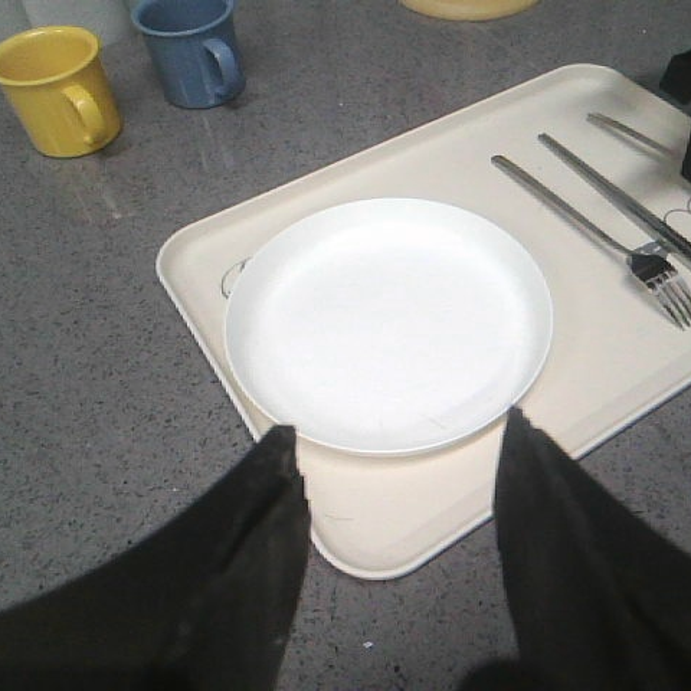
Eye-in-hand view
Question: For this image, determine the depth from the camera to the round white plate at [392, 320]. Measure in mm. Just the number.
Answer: 411

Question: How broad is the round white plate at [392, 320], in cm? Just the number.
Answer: 18.1

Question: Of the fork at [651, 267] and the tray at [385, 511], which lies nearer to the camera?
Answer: tray

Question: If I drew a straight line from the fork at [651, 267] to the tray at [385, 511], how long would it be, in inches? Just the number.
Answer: 8.2

